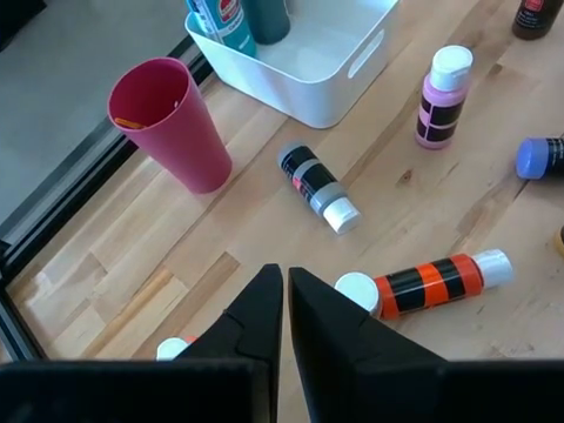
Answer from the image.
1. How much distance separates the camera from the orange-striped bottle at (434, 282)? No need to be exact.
29 cm
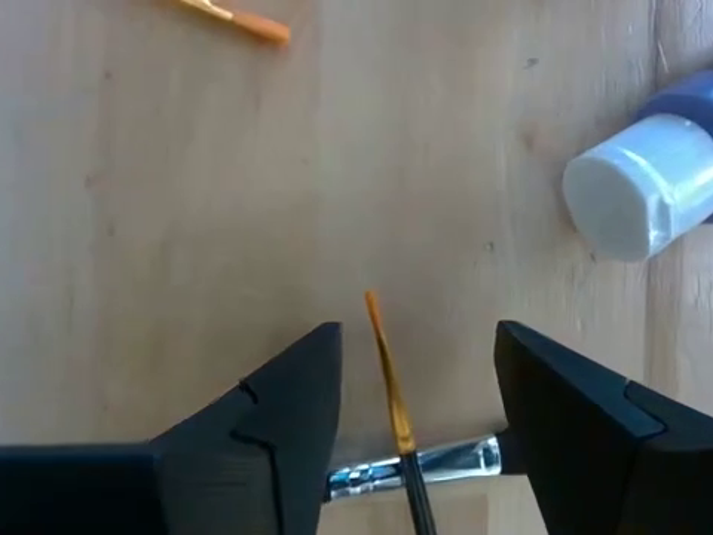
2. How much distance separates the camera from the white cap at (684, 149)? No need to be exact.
9 cm
